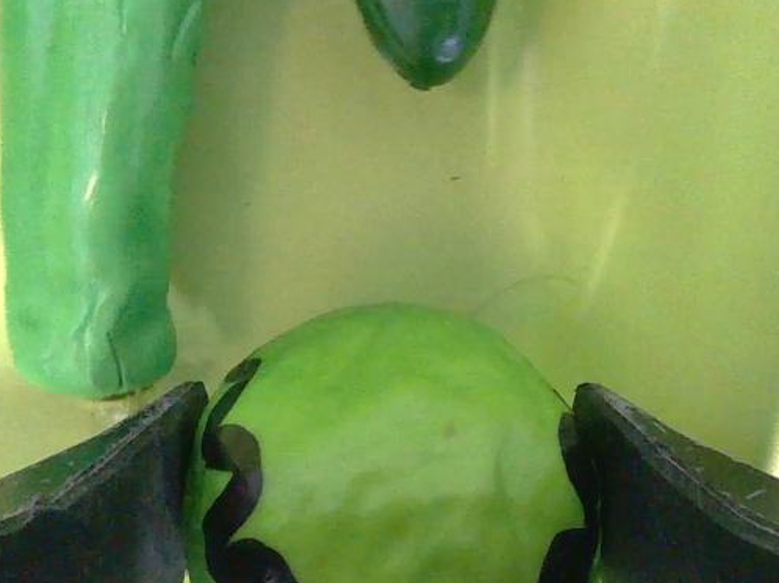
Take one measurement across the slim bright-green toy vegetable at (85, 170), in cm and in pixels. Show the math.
Actual size ≈ 2.9 cm
Endpoints: (0, 170), (172, 171)
Apparent size = √((172 - 0)² + (171 - 170)²) = 172 px
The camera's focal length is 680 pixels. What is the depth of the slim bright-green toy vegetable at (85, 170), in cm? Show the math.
Distance = focal length · actual size / apparent size = 680 · 2.9 / 172 = 11.5 cm
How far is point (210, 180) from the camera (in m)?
0.147
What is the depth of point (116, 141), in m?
0.115
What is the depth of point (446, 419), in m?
0.110
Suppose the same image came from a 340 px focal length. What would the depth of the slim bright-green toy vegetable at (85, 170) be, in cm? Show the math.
Distance = focal length · actual size / apparent size = 340 · 2.9 / 172 = 5.7 cm
